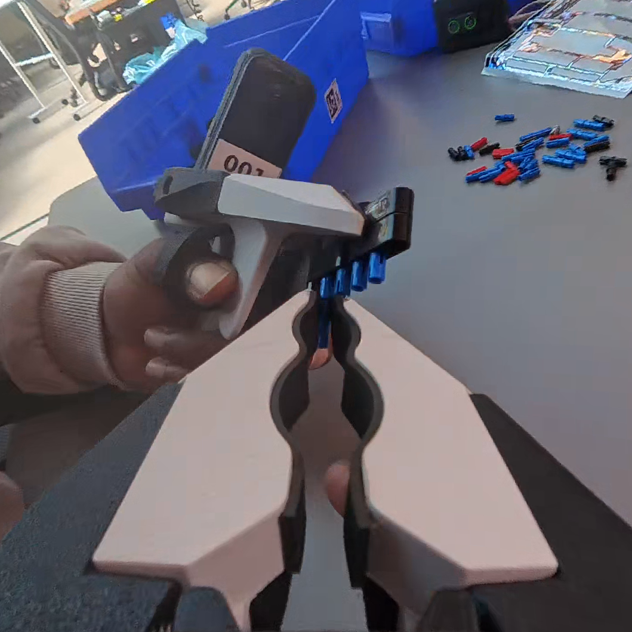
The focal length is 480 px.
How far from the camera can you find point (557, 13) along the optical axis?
1.558 feet

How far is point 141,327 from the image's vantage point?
0.828 feet

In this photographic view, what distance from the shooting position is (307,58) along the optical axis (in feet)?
1.454

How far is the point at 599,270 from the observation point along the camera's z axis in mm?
263

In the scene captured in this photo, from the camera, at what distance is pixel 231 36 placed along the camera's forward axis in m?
0.635

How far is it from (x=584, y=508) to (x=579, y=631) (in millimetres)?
19

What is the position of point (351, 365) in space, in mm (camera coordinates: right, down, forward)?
(8, 11, 101)

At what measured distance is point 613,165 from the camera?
0.316 metres

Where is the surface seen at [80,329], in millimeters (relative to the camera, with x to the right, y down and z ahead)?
(-131, 8, 274)

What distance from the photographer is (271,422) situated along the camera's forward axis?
8.6 cm

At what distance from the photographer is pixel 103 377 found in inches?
11.01

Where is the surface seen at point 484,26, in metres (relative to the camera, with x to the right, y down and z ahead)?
(0.187, -0.315, 0.537)

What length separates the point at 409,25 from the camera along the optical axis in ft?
1.887
